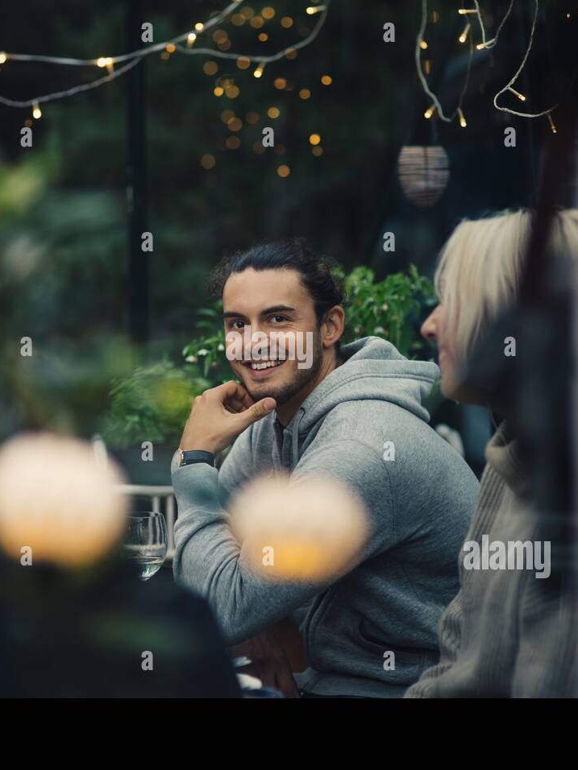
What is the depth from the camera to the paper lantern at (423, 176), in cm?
363.5
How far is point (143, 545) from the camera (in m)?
2.303
